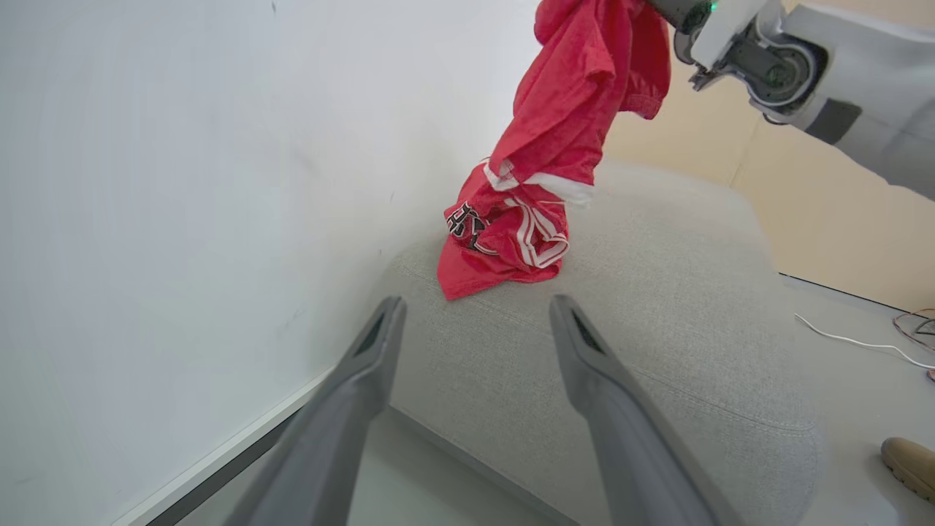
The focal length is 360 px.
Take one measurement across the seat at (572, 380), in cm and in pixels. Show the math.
Physical size ≈ 51.6 cm
Endpoints: (413, 426), (793, 318)
Size in the image = √((793 − 413)² + (426 − 318)²) = 395 px
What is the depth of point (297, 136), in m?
0.437
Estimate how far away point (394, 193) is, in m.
0.632
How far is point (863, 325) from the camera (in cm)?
121.0
